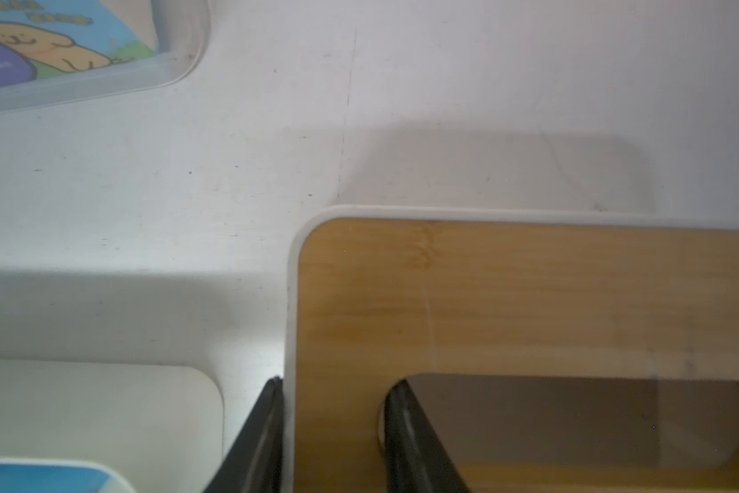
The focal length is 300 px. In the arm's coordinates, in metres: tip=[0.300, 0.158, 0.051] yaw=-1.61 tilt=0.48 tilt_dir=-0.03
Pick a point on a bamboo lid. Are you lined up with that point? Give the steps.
Bamboo lid: at (525, 300)
Where the gripper would land: (331, 395)
Offset right in the image ≈ 0.052 m
Offset up in the image ≈ 0.032 m
Image right, in the arm's axes = (cos(yaw), sin(yaw)) = (cos(-1.61), sin(-1.61)) = (-0.039, -0.999)
Image up, in the arm's axes = (-sin(yaw), cos(yaw)) = (0.999, -0.039)
Move = offset right × image right + offset up × image up = 0.052 × (-0.039, -0.999) + 0.032 × (0.999, -0.039) = (0.030, -0.053) m
New position = tip + move = (0.300, 0.158) + (0.030, -0.053) = (0.330, 0.105) m
Distance to move = √(0.030² + (-0.053)²) = 0.061 m
Lined up (within 0.02 m)? 0.061 ≥ 0.02, so no
